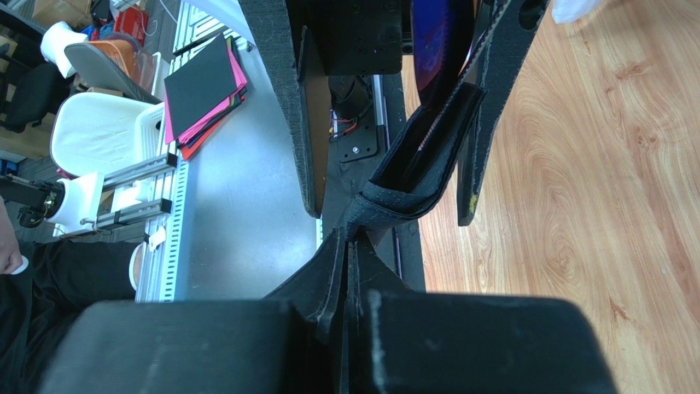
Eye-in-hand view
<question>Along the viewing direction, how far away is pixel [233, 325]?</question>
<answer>~3.3 centimetres</answer>
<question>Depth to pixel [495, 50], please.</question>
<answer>~12.0 centimetres</answer>
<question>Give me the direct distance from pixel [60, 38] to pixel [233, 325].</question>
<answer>~381.2 centimetres</answer>
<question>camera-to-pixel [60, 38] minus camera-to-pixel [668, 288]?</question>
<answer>~245.2 centimetres</answer>
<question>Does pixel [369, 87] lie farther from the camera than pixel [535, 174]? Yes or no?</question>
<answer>yes</answer>
